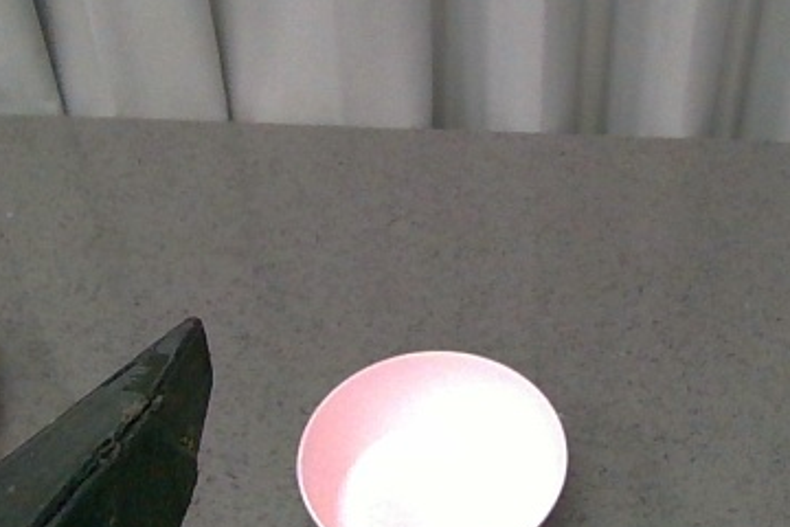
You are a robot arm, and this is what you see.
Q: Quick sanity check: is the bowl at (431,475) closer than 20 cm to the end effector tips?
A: Nope
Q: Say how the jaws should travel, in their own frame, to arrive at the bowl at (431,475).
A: Left: 3.3 cm / down: 29.0 cm / forward: 21.8 cm
